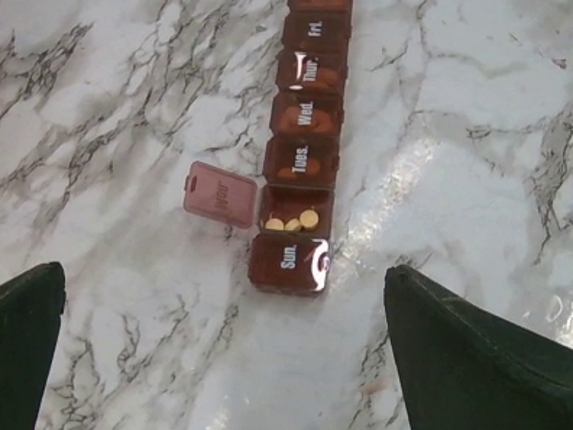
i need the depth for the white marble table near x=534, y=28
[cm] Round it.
About 35 cm from the camera.
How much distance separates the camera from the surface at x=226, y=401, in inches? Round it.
The camera is 11 in from the surface at x=226, y=401.
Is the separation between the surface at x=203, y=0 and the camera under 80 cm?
Yes.
